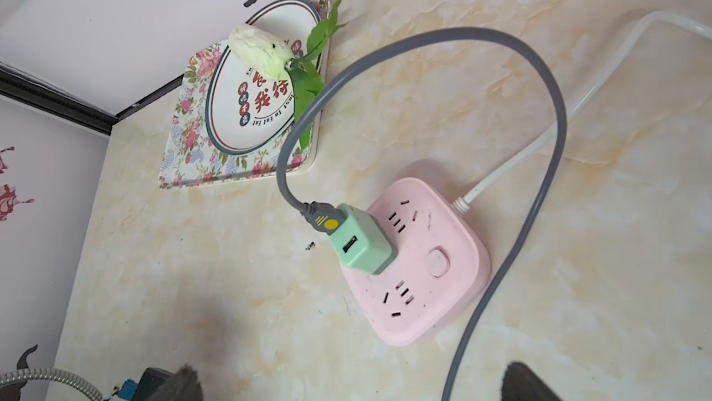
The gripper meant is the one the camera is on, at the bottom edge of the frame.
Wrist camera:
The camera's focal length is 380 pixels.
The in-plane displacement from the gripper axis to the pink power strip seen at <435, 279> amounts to 56 mm right and 93 mm down.
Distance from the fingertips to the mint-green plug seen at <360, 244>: 162 mm.
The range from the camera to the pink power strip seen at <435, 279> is 265 mm.
